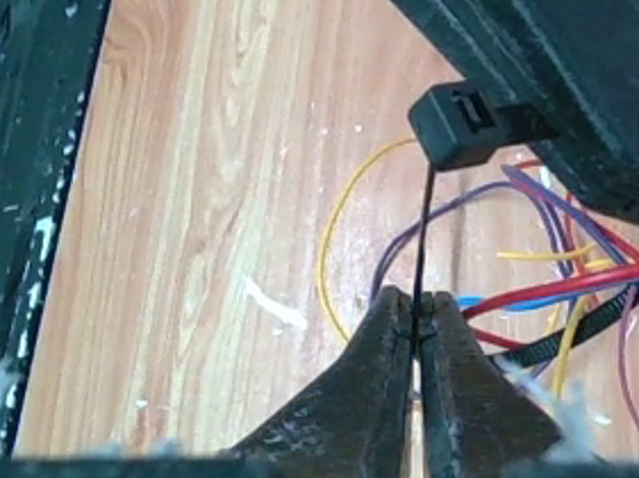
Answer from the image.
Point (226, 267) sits 0.34 m from the camera.
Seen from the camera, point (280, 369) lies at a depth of 0.31 m.
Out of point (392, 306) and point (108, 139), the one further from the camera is point (108, 139).
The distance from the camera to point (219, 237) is 0.35 m.
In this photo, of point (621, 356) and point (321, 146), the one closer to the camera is point (621, 356).
